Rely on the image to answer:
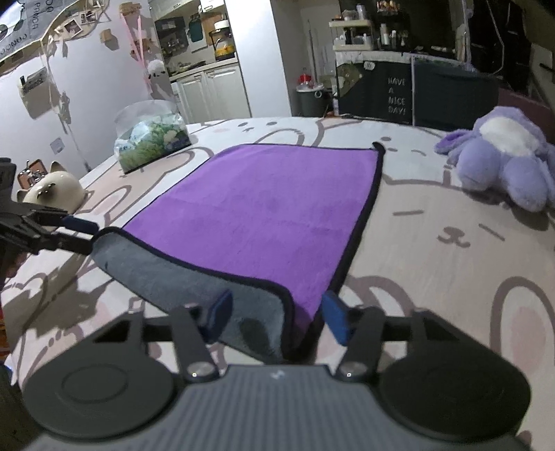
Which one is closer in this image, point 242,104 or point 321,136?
point 321,136

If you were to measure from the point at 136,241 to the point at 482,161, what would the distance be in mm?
417

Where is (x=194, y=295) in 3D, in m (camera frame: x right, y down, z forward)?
(-0.067, 0.048, 0.195)

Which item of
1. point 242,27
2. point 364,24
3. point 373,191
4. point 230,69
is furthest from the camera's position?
point 230,69

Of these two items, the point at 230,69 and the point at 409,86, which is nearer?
the point at 409,86

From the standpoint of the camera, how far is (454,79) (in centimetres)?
68.9

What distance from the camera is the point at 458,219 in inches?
8.98

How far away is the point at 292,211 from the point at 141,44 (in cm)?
121.7

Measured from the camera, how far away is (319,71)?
2073 mm

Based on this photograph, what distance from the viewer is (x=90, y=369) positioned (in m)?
0.047

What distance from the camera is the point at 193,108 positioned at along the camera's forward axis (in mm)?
2538

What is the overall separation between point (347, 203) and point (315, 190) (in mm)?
45

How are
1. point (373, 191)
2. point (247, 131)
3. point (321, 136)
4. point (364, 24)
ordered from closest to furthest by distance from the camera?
point (373, 191) < point (321, 136) < point (247, 131) < point (364, 24)

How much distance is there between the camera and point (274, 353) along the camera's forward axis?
15.4 centimetres

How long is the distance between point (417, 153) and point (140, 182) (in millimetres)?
499

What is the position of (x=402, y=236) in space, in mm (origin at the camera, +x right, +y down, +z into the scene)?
(120, 0, 228)

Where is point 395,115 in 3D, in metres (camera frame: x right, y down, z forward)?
(0.911, -0.937, 1.695)

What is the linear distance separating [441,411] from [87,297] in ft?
1.072

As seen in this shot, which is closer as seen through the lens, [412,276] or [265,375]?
[265,375]

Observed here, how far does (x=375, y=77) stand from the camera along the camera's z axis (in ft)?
5.203

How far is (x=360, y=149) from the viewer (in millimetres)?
368

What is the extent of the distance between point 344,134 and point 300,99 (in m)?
1.874

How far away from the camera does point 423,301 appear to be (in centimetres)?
17.2
